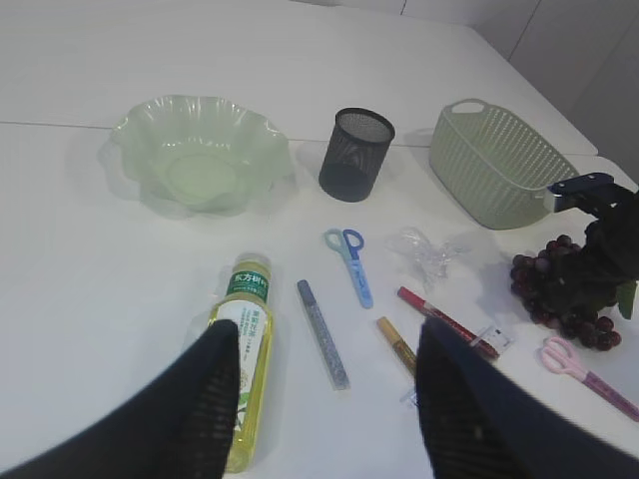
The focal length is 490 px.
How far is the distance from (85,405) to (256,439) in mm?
145

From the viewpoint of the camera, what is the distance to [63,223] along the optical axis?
1.773 ft

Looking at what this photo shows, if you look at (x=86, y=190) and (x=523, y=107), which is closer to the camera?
(x=86, y=190)

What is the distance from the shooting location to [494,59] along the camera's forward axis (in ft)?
4.015

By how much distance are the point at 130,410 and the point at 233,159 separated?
0.623 m

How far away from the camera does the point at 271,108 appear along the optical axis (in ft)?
2.679

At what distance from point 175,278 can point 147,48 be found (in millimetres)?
511

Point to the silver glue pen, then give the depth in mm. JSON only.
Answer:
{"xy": [319, 320], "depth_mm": 518}

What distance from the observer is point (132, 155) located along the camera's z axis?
1.953 feet

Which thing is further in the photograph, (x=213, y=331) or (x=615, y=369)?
(x=615, y=369)

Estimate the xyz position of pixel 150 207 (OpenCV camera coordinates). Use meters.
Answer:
(-0.203, -0.019, 0.588)

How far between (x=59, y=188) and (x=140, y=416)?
0.573 metres

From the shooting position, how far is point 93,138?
0.652m

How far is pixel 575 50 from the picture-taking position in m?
1.489

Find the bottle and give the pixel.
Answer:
(245,359)

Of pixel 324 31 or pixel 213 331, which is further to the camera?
pixel 324 31

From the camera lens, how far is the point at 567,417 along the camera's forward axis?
1.703 feet

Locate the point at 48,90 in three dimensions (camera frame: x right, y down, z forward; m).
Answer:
(-0.386, -0.188, 0.704)

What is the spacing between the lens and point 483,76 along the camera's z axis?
1.129 m
